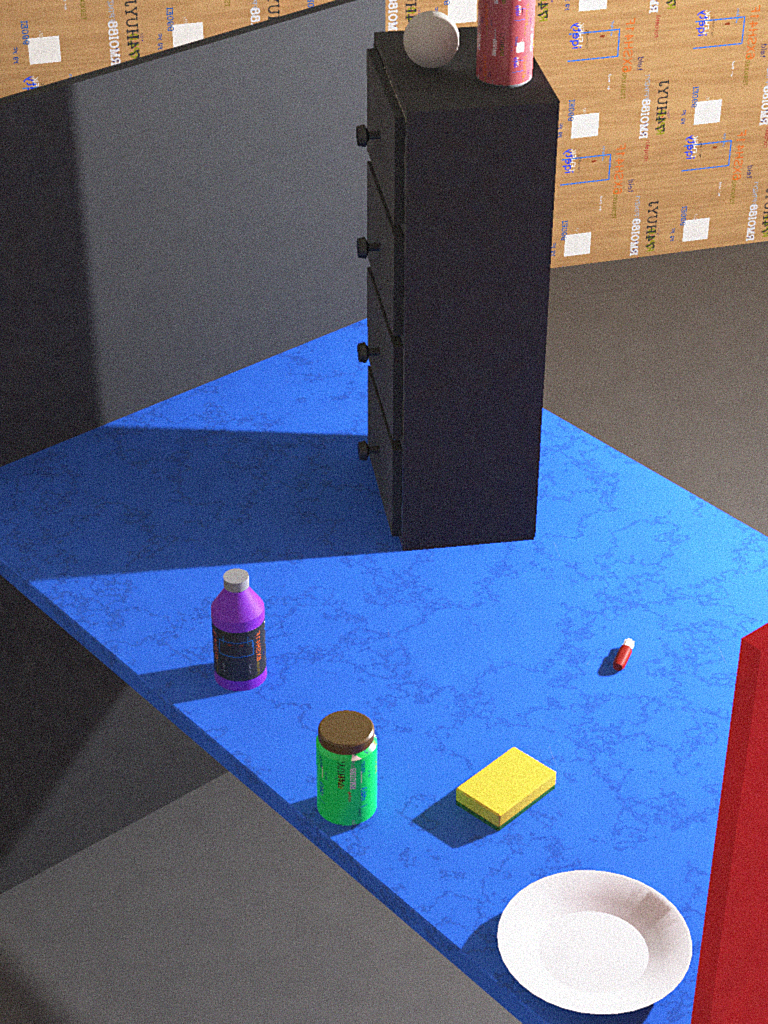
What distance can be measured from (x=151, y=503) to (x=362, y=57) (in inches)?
28.87

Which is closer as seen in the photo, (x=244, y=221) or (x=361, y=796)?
(x=361, y=796)

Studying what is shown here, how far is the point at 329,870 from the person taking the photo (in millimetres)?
3243

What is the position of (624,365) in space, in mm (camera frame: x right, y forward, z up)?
(550, 4582, 335)

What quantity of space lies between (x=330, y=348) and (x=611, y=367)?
5.268ft

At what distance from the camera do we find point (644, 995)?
6.540 ft

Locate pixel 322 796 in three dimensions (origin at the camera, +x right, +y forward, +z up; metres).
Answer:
(-0.068, 2.200, -0.312)

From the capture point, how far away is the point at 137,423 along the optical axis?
114.42 inches

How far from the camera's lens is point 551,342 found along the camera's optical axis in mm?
4669

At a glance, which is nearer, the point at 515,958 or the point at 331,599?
the point at 515,958

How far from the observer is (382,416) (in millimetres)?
2642

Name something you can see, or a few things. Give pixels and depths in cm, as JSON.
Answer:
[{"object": "plate", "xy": [594, 942], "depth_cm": 206.7}, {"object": "plug", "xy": [623, 655], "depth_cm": 244.2}]

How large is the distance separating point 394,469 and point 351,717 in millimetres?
496

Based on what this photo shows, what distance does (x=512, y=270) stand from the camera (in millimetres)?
2433

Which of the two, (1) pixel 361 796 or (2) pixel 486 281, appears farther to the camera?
(2) pixel 486 281

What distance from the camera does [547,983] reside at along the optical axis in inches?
79.26

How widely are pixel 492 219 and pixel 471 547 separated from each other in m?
0.475

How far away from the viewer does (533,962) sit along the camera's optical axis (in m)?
2.039
